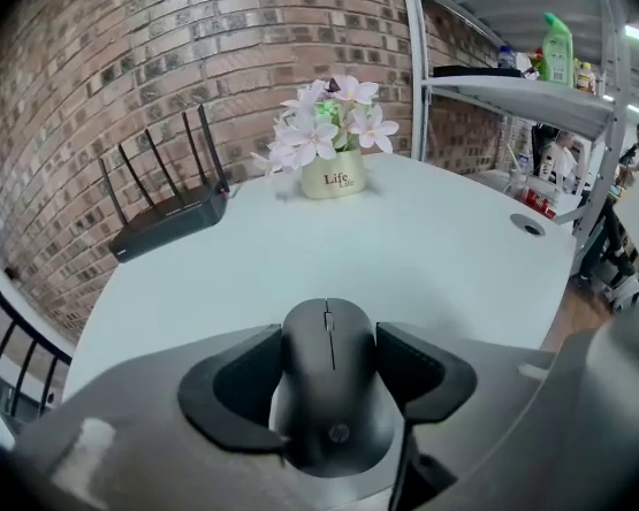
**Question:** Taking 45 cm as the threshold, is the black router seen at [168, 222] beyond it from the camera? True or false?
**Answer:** false

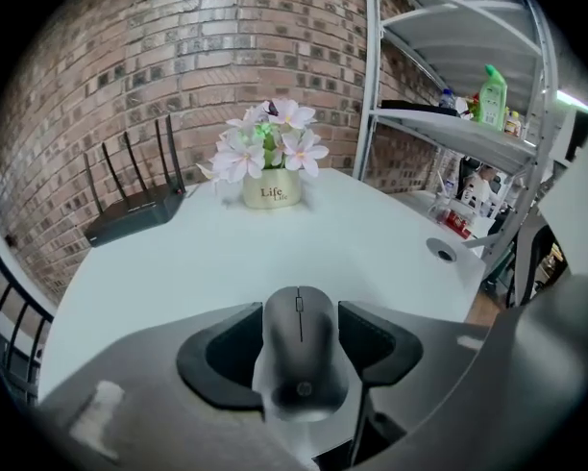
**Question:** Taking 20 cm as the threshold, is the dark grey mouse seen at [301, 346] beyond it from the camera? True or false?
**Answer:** false

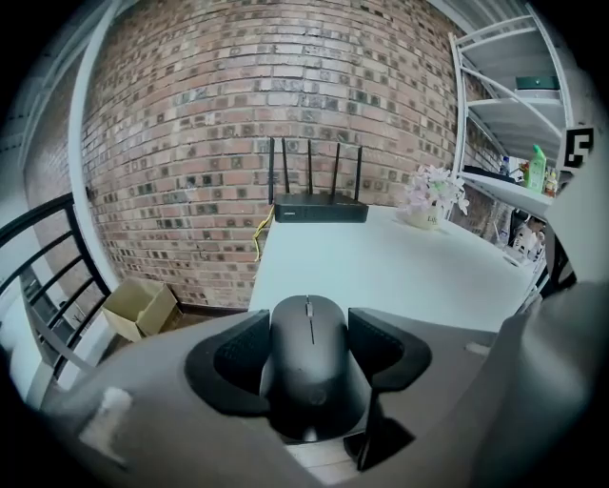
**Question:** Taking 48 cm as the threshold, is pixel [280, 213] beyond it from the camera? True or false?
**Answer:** false

